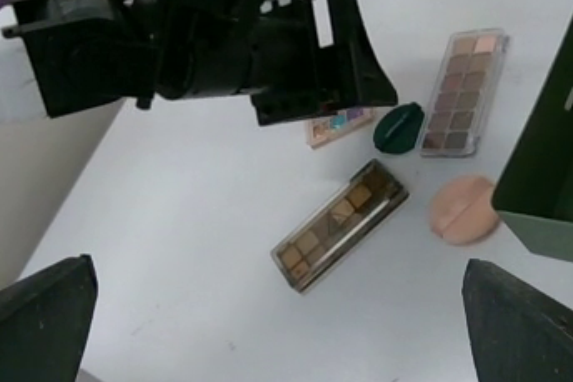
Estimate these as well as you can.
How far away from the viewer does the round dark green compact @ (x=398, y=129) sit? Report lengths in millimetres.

587 millimetres.

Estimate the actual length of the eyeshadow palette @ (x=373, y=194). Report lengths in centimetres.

12.7 centimetres.

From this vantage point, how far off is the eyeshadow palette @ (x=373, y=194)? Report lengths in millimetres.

569 millimetres.

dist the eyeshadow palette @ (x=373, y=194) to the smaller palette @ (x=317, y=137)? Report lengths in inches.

4.3 inches.

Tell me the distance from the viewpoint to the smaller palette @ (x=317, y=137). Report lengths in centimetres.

64.9 centimetres.

